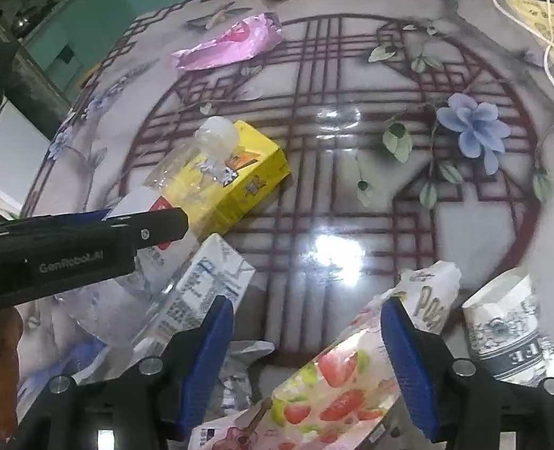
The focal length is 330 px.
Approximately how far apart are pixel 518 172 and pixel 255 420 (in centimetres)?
26.7

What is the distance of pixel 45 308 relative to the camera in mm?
296

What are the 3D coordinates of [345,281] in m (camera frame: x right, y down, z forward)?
(0.048, 0.040, 0.224)

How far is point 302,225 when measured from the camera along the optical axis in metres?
0.252

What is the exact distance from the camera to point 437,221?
0.731 feet

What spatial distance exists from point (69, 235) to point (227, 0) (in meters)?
0.583

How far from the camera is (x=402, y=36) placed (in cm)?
32.8

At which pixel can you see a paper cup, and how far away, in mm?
(512, 333), 136 mm

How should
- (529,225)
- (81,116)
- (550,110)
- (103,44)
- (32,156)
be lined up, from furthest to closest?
1. (103,44)
2. (32,156)
3. (81,116)
4. (550,110)
5. (529,225)

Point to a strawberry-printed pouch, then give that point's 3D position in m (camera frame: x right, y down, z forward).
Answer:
(322,397), at (0.019, 0.077, 0.130)

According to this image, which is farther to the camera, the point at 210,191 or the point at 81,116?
the point at 81,116

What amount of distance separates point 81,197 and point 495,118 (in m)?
0.466

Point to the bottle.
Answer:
(136, 206)

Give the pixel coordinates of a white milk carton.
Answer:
(200,291)

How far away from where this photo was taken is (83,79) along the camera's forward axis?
1765 millimetres

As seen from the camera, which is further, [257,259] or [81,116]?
[81,116]

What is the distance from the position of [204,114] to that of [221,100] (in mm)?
26

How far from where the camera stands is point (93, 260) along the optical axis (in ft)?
0.360

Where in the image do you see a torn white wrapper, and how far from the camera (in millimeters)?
(433,296), 140 millimeters

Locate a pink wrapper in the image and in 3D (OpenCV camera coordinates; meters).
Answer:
[232, 42], at (-0.061, -0.229, 0.362)

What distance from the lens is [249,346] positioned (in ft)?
0.688

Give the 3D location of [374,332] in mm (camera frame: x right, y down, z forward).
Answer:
(43, 48, 135)

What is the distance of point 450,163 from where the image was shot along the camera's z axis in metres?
0.239
